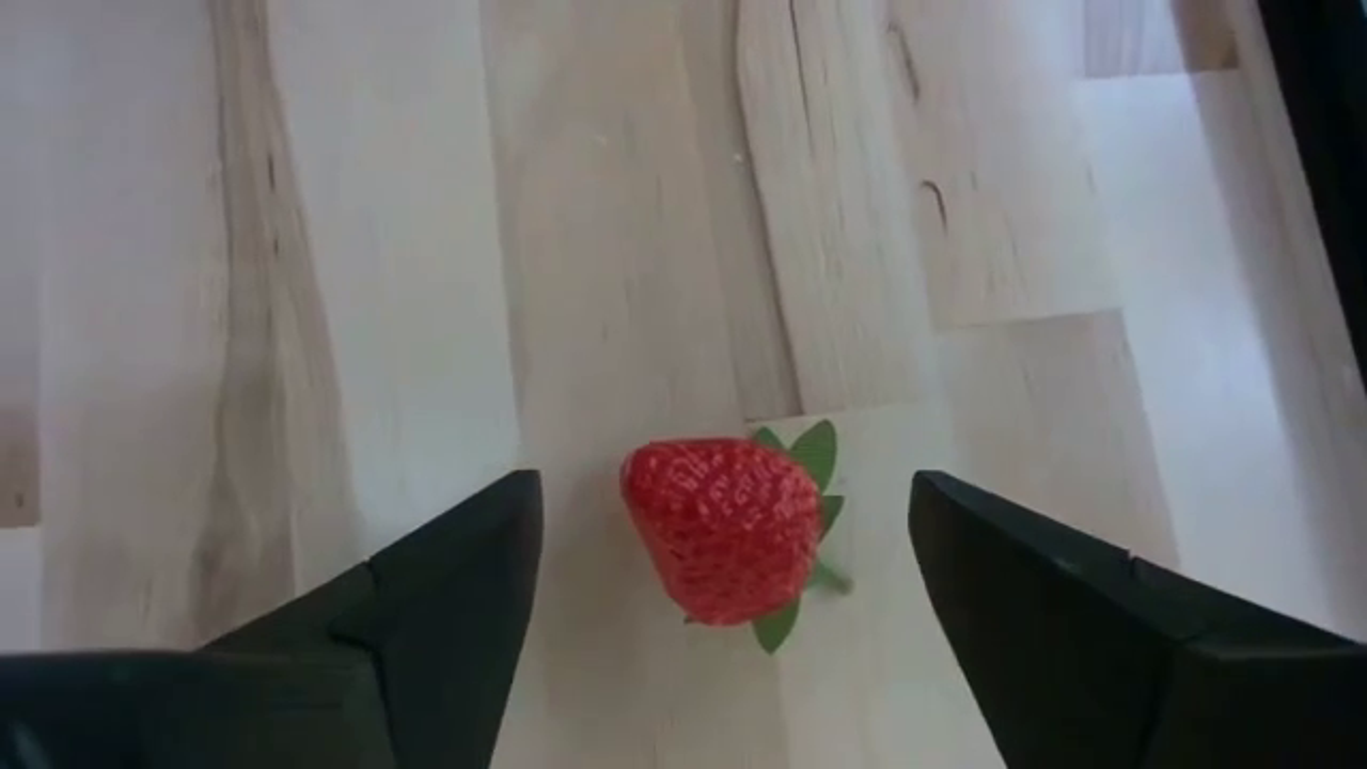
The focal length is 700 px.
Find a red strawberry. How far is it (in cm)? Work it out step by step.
Position in the image: (723, 498)
Endpoints: (720, 438), (720, 624)
Span in pixels = 624 - 438 = 186 px
Real span ≈ 3.2 cm
Depth = focal length × real span / span in pixels = 700 × 3.2 / 186 = 12.0 cm
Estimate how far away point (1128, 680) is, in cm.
6.4
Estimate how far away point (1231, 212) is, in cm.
15.9
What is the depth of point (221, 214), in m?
0.14
